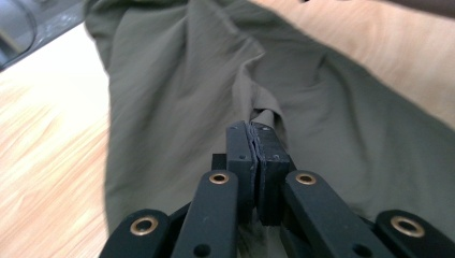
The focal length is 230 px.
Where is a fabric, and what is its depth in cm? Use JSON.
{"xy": [210, 65], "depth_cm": 28.5}
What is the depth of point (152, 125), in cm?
25.4
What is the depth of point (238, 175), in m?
0.082
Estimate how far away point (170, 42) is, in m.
0.289
